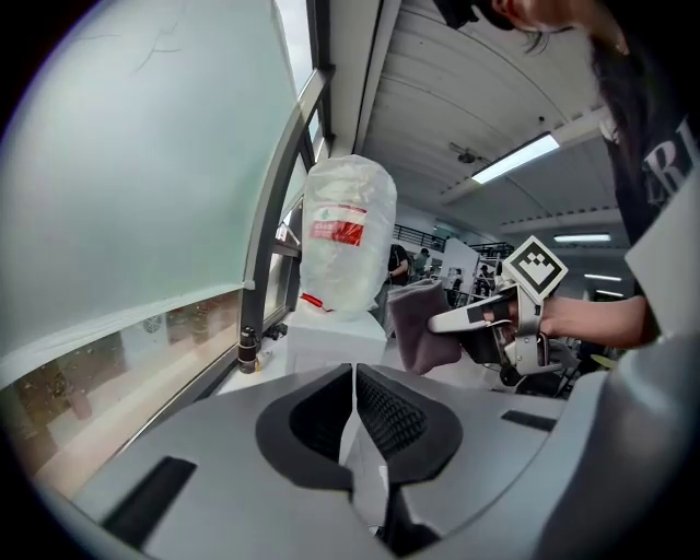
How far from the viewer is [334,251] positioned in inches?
16.91

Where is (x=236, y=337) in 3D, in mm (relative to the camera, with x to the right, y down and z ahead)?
(-723, 348, 884)

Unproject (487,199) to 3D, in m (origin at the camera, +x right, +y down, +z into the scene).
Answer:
(2.567, -1.574, 2.449)

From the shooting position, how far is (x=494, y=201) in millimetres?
2409

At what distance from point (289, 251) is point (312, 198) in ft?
3.277

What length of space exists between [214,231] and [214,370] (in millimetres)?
629

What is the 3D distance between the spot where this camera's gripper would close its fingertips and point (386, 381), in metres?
0.030

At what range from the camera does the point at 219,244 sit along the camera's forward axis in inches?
23.52

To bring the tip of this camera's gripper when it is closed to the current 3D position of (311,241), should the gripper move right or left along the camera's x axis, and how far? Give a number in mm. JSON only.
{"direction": "left", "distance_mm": 126}

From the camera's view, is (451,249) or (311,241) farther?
(451,249)

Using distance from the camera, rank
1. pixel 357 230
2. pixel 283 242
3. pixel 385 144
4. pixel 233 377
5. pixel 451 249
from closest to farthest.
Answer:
pixel 357 230 → pixel 233 377 → pixel 283 242 → pixel 385 144 → pixel 451 249

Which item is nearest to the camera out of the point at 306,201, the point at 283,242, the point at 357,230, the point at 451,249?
the point at 357,230

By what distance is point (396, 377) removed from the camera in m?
0.085

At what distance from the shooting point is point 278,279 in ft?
5.514

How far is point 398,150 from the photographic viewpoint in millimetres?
2037

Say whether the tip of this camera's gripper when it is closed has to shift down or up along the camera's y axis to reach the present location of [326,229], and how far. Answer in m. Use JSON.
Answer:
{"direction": "up", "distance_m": 0.197}

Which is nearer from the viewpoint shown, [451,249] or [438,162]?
[438,162]

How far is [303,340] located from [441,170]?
10.139ft

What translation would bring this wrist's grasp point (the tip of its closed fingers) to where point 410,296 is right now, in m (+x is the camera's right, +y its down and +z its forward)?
(0.072, -0.033, 0.111)

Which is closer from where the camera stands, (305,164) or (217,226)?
(217,226)

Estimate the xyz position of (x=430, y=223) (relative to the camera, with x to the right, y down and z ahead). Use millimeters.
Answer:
(2017, -1514, 3932)

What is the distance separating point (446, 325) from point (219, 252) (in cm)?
84.3

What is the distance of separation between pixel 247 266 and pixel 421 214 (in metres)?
4.172

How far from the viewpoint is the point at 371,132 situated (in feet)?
5.917

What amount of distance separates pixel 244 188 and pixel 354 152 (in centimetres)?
213.9

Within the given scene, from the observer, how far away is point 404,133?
5.542ft

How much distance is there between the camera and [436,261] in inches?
160.43
